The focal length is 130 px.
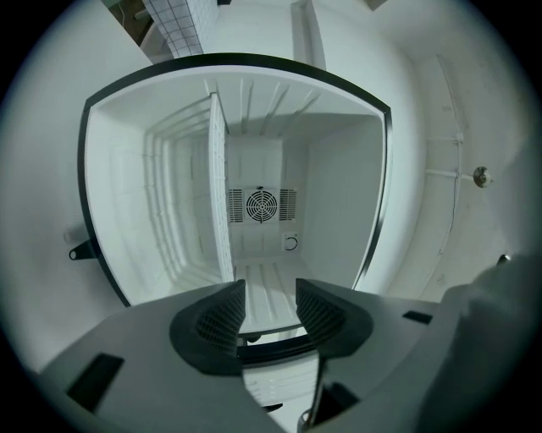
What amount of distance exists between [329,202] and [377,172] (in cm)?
12.3

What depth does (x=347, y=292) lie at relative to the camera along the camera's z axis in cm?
6.6

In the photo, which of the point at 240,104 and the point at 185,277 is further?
the point at 185,277

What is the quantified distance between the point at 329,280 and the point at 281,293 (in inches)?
4.60

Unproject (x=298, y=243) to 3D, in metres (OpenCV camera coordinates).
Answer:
(0.086, 0.082, 0.393)

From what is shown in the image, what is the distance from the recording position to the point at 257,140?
287 mm

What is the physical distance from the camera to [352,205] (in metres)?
0.21

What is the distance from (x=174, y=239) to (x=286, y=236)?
0.32m

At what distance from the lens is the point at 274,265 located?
1.174ft

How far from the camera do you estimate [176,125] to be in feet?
0.56

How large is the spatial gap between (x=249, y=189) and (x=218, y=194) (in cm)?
15.7

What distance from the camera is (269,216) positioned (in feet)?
1.15

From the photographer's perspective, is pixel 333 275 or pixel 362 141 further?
pixel 333 275

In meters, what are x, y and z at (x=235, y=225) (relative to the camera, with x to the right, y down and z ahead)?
(-0.096, 0.022, 0.339)

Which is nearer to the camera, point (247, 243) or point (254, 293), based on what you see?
point (254, 293)

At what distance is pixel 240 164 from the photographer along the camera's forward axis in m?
0.30

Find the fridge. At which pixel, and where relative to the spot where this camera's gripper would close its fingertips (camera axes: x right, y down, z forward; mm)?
(339, 195), offset (128, -96, 126)

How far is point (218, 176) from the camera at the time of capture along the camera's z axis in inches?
6.34
